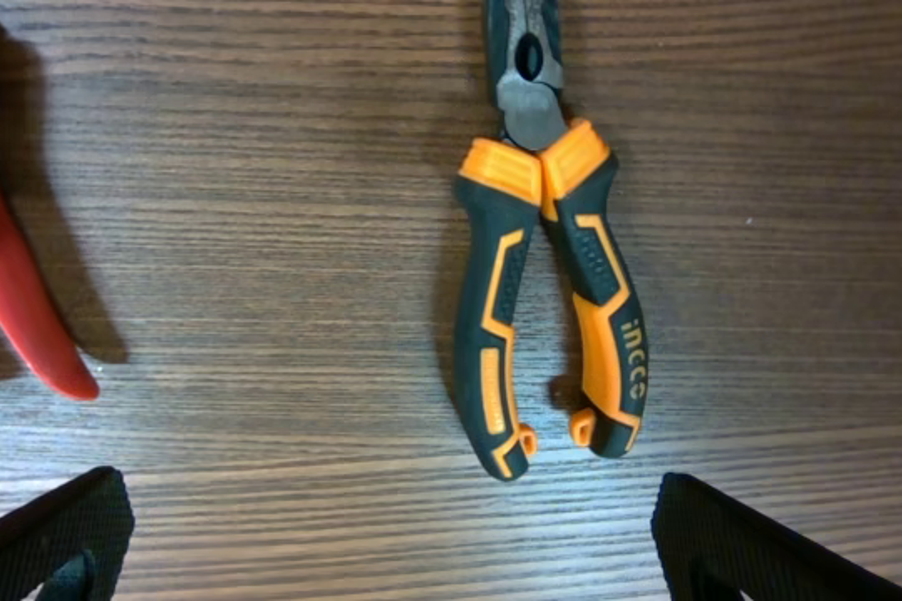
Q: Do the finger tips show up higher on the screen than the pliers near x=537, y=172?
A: no
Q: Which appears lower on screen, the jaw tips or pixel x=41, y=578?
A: pixel x=41, y=578
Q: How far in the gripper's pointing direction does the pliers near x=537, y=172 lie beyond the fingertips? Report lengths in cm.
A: ~6.4 centimeters
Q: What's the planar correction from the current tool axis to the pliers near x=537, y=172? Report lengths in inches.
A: 1.4 inches to the right; 1.7 inches up
